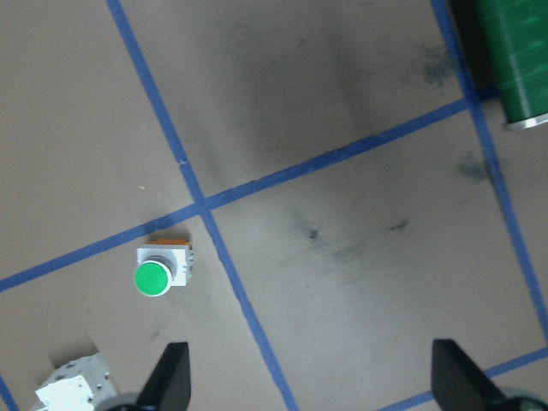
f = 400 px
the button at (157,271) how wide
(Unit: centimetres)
2.8
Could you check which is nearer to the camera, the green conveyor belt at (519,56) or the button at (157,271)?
green conveyor belt
